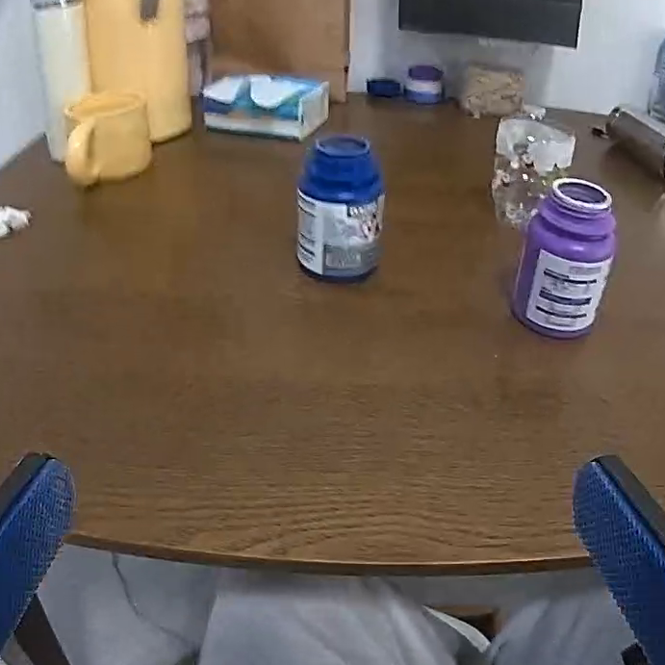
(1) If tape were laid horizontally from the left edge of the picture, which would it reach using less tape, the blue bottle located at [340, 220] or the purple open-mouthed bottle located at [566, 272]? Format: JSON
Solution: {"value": "the blue bottle"}
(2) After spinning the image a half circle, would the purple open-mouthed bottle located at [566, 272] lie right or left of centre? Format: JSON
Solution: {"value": "left"}
